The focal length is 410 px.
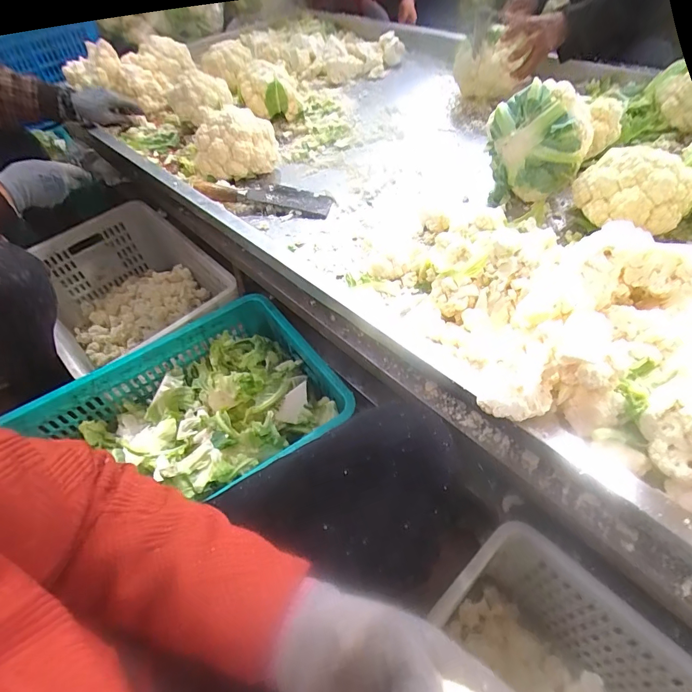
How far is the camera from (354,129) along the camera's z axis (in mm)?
1061

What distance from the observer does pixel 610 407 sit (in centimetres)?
40.4

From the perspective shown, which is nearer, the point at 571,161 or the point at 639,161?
the point at 639,161

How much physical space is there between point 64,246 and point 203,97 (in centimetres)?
51.8

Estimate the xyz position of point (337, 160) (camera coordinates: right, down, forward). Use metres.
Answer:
(-0.021, -0.449, 0.997)

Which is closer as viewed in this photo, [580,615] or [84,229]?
[580,615]

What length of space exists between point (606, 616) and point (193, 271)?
1.025 meters

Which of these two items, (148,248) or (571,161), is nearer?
(571,161)

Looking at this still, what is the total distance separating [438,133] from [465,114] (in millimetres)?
148

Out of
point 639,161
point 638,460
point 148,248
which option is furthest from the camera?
point 148,248

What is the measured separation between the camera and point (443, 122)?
105.3 centimetres

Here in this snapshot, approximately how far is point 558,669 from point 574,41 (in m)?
1.350

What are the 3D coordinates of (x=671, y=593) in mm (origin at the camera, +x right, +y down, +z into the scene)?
(298, 227, 378)

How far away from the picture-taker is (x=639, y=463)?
1.300 ft

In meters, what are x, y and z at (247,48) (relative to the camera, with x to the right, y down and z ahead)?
(-0.282, -0.847, 1.175)

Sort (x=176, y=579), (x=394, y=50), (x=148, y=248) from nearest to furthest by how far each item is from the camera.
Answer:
(x=176, y=579), (x=148, y=248), (x=394, y=50)

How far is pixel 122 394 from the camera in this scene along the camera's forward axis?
0.780 metres

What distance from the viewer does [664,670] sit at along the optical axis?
0.460 meters

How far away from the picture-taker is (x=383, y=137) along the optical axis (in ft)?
3.454

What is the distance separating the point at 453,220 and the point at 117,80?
105.1 centimetres

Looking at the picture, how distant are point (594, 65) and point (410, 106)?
1.562 feet

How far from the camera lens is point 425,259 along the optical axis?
0.670m

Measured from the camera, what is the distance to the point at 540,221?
768 mm
